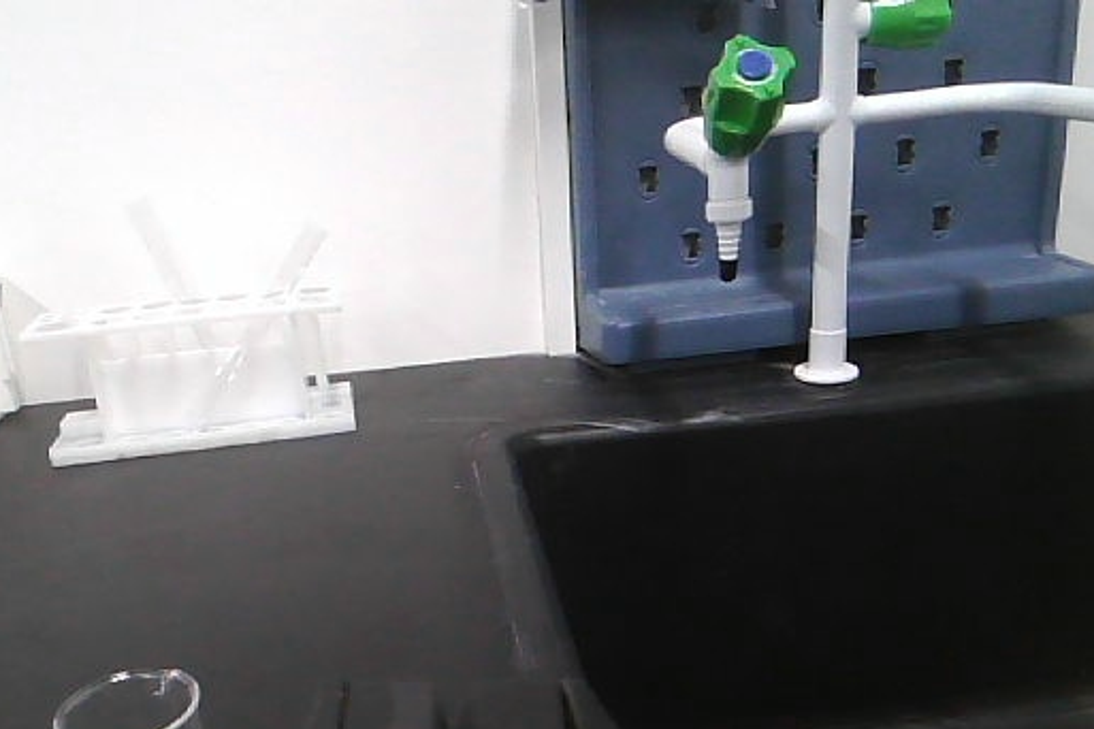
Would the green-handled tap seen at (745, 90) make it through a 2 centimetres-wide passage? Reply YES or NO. NO
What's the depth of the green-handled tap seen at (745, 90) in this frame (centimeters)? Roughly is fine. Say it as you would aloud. fifty-two centimetres
